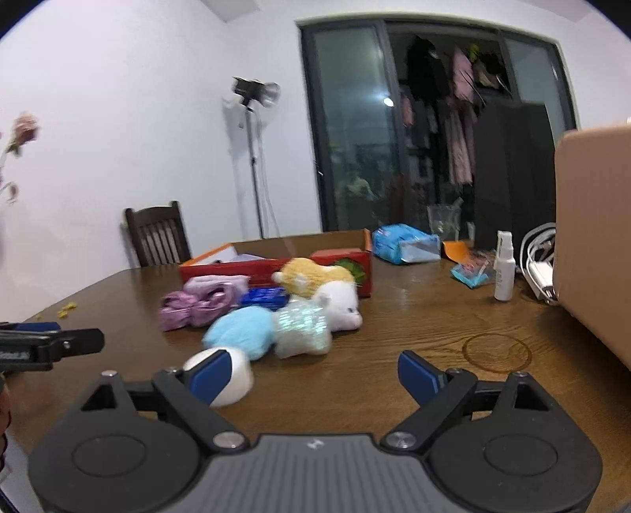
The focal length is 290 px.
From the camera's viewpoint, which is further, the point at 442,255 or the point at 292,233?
the point at 292,233

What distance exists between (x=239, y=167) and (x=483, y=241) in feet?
6.150

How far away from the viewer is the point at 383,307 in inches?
15.68

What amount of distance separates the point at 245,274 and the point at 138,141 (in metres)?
1.077

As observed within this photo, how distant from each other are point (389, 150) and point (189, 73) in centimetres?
149.6

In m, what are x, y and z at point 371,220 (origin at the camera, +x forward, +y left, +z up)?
(2.198, -0.422, 0.500)

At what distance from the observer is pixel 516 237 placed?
0.424 m

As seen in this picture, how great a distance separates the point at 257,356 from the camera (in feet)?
0.966

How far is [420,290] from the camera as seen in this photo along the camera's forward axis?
1.432ft

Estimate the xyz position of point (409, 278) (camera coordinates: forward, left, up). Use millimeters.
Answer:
(496, -163, 12)

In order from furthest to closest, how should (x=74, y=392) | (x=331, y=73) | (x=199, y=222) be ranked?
(x=331, y=73) > (x=199, y=222) > (x=74, y=392)

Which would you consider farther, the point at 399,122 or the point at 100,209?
the point at 399,122

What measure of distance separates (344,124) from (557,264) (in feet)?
6.616

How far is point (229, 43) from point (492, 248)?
7.938ft

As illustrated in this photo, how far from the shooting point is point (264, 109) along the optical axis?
182.5cm

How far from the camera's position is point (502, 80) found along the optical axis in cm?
203.1

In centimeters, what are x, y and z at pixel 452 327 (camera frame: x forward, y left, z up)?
(31.6, -15.9, -4.9)

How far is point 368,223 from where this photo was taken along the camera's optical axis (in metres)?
2.207

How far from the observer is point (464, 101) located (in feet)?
6.806

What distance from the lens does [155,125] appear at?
1.108 m

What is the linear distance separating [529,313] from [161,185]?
4.800 ft

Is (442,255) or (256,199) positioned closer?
(442,255)

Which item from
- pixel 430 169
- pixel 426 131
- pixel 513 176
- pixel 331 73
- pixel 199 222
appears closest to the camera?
pixel 513 176
